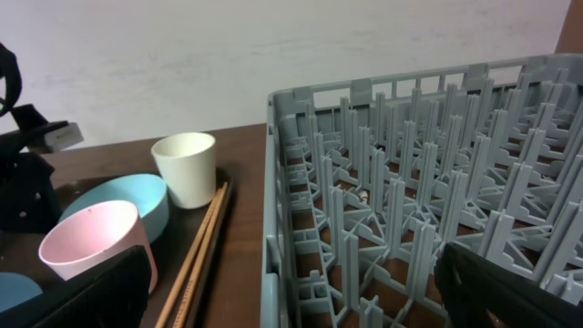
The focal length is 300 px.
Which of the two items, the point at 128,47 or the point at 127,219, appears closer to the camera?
the point at 127,219

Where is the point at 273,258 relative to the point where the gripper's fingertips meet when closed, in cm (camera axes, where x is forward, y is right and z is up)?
(8.9, -0.9, -2.5)

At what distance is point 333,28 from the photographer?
0.523 metres

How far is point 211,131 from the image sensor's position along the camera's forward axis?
0.611 metres

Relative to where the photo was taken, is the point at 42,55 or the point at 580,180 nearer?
the point at 580,180

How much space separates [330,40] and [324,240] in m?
0.377

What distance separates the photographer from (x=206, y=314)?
0.260 m

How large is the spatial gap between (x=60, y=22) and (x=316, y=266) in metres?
0.588

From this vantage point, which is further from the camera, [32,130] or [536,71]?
[536,71]

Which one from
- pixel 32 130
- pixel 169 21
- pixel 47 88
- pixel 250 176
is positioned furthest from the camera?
pixel 47 88

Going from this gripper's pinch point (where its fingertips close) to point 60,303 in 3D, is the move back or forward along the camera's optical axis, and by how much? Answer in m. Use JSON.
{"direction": "back", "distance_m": 0.037}

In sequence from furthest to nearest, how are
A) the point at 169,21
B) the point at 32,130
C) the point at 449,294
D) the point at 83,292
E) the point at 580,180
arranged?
1. the point at 169,21
2. the point at 32,130
3. the point at 580,180
4. the point at 449,294
5. the point at 83,292

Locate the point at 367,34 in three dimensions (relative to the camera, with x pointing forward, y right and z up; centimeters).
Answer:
(52.9, 14.1, 23.1)

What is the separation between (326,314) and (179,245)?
0.606 feet

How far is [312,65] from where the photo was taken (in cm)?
55.5

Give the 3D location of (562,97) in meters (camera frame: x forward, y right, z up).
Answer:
(0.449, 0.420, 0.101)

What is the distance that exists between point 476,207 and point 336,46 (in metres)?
0.364

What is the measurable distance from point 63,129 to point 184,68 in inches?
10.64

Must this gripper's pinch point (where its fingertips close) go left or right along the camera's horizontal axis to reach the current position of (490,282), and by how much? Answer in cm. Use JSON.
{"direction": "right", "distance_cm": 4.9}

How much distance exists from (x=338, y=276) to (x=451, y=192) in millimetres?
127

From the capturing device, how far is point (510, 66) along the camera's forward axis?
0.450 meters

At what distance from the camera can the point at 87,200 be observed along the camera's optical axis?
36.5cm

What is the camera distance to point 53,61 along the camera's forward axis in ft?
1.771

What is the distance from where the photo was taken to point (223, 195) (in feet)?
1.310

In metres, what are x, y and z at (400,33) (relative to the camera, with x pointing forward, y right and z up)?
(0.530, 0.201, 0.233)

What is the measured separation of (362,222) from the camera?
328 mm

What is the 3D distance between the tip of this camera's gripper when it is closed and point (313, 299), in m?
0.175
